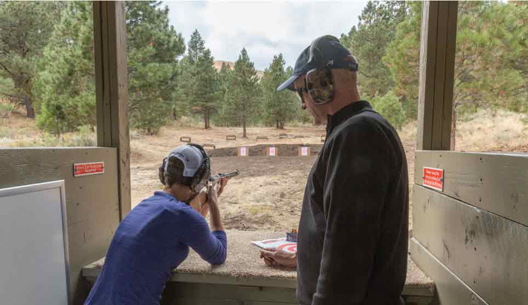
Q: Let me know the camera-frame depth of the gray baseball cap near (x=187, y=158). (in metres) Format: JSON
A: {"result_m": 1.52}
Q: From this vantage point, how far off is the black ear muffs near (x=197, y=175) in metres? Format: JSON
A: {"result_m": 1.54}
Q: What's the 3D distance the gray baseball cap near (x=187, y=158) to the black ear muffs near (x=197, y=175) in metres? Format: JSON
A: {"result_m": 0.08}
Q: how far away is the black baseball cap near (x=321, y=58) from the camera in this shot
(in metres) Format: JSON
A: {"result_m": 1.03}
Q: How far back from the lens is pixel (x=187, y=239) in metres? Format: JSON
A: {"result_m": 1.41}
